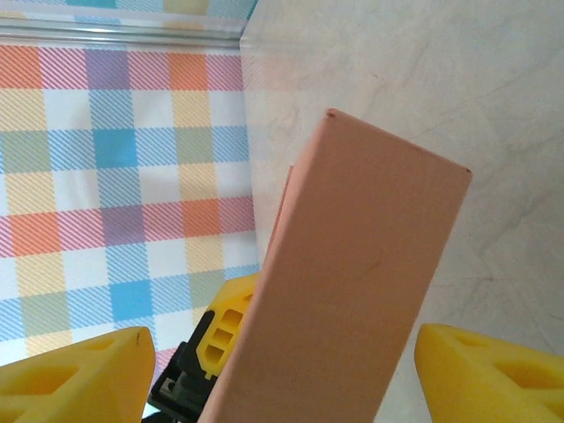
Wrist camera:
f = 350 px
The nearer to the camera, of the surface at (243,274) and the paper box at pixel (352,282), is the paper box at pixel (352,282).
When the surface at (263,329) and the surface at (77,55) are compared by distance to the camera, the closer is the surface at (263,329).
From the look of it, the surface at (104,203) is 77.1 cm from the camera.
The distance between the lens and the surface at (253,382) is 8.8 cm.
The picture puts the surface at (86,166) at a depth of 75.8 cm.
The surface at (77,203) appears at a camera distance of 75.4 cm.
